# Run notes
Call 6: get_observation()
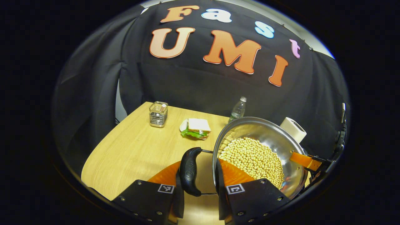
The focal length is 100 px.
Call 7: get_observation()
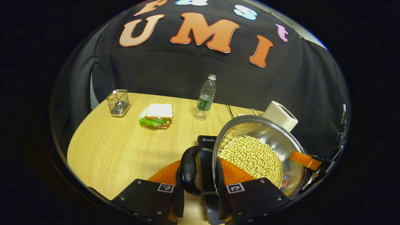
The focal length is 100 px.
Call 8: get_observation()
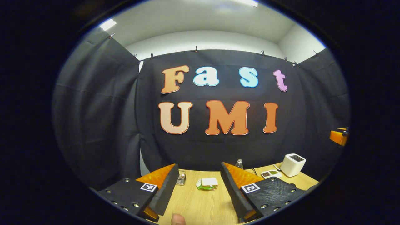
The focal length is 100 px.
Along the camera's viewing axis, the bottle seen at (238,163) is 20 in out.
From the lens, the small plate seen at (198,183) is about 21 in away.
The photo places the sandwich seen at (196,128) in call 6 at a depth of 17 in.
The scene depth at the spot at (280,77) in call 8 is 27 in.
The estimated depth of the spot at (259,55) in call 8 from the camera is 28 in.
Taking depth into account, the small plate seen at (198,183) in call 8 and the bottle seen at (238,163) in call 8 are 12 in apart.
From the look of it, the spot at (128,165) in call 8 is 24 in from the camera.
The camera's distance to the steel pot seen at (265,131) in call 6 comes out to 9 in.
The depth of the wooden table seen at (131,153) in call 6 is 11 in.
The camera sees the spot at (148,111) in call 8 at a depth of 34 in.
